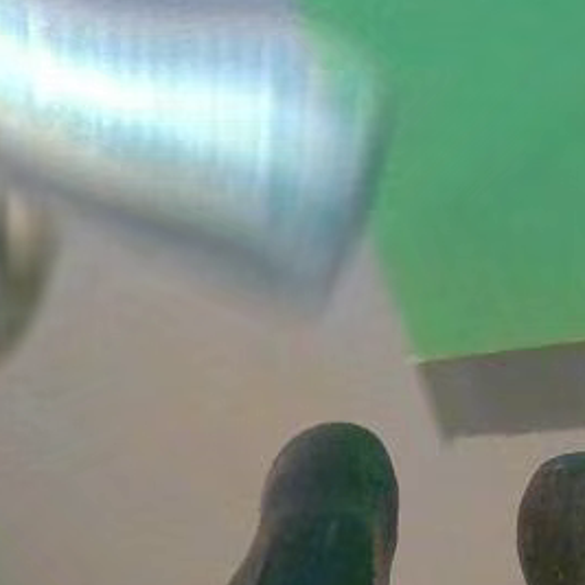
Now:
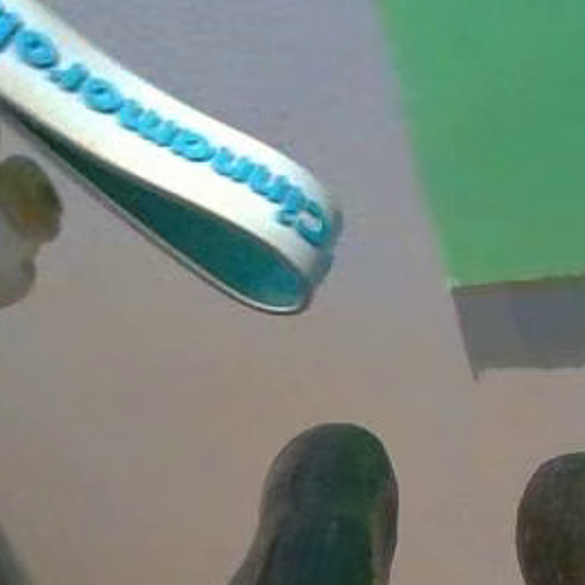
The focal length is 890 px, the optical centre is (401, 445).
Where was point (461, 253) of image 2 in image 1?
[424, 330]
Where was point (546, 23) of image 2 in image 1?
[488, 122]
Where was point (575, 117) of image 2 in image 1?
[521, 204]
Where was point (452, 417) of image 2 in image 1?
[427, 483]
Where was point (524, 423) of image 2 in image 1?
[497, 487]
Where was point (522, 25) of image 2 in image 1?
[466, 124]
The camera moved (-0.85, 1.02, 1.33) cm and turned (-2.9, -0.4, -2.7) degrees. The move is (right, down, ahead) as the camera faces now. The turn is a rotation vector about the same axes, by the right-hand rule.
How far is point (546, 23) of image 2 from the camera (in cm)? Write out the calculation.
Match in image 1: (488, 122)
Lens distortion: small
With the camera's turn undone = (488, 122) rotated by (2.9, 0.4, 2.7) degrees = (513, 75)
Disparity in y = 75 - 23 = 52 px
Pixels from centre = 75 - 445 = -370 px
Depth = (focal length * move down - pixels from centre * move ahead) / disparity = (890 * 1.02 - (-370) * 1.33) / 52 = (907.8 - (-492.1)) / 52 = 1399.9 / 52 = 26.9 cm
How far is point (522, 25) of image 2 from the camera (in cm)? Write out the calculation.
Match in image 1: (466, 124)
Lens distortion: small
With the camera's turn undone = (466, 124) rotated by (2.9, 0.4, 2.7) degrees = (490, 76)
Disparity in y = 76 - 25 = 51 px
Pixels from centre = 76 - 445 = -369 px
Depth = (focal length * move down - pixels from centre * move ahead) / disparity = (890 * 1.02 - (-369) * 1.33) / 51 = (907.8 - (-490.77)) / 51 = 1398.57 / 51 = 27.4 cm
